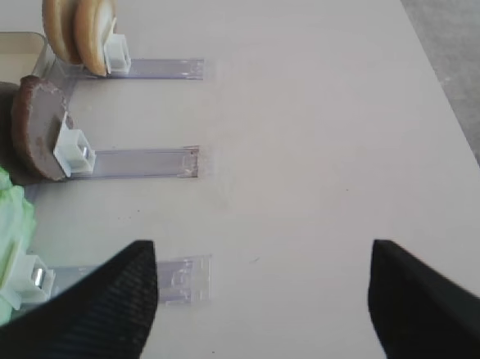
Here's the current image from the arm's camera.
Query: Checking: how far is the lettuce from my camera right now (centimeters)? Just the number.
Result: 25.5
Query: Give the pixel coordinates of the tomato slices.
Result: not in view
